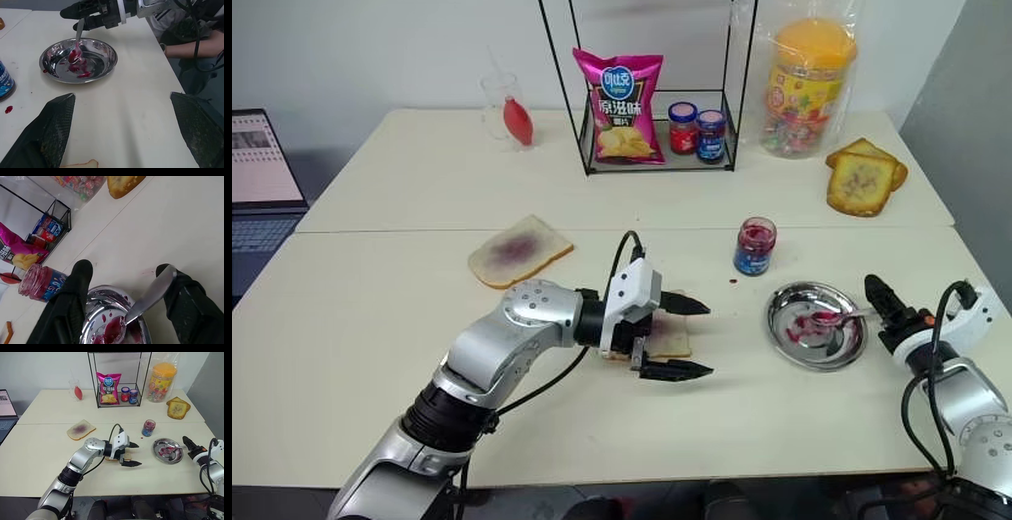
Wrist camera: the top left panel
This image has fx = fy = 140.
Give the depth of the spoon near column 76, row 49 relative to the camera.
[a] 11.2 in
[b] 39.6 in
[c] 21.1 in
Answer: a
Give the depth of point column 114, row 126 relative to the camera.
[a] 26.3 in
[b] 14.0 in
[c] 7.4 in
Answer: c
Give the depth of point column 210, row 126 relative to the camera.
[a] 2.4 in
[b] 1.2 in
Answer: a
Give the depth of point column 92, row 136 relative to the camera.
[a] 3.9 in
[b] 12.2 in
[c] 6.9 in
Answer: c
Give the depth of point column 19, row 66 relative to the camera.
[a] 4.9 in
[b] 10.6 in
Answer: b
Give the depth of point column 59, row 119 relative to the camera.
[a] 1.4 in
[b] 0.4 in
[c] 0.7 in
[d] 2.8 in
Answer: d
